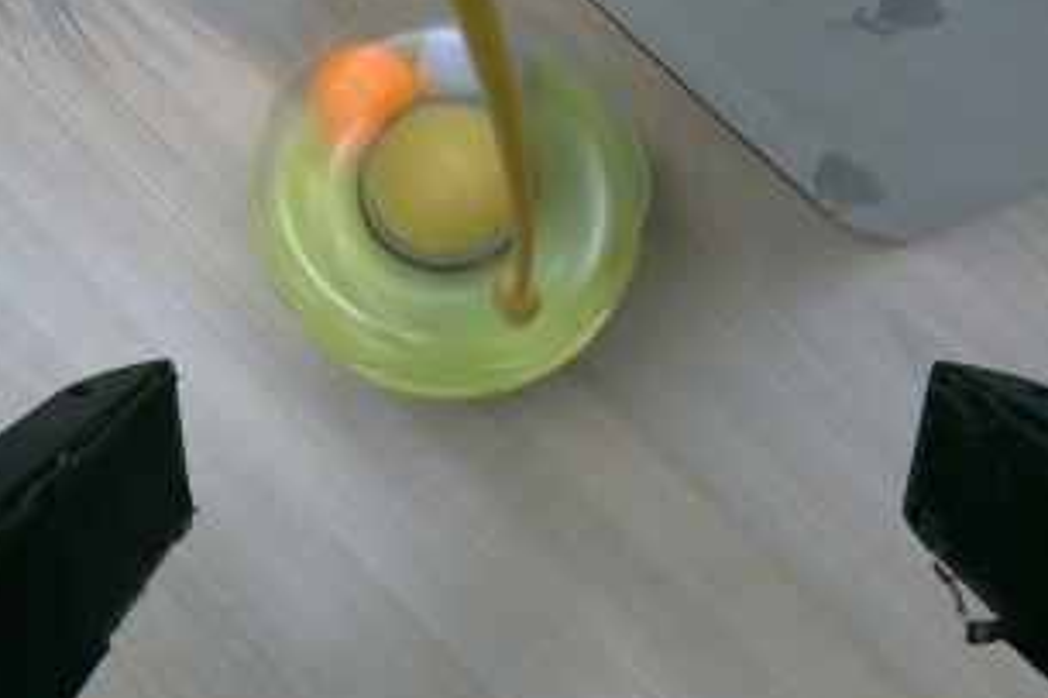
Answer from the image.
### Estimate the orange ball's real width, not how big it looks in the image.
Approximately 2.3 cm.

### Say the depth of the orange ball.
Approximately 15.8 cm.

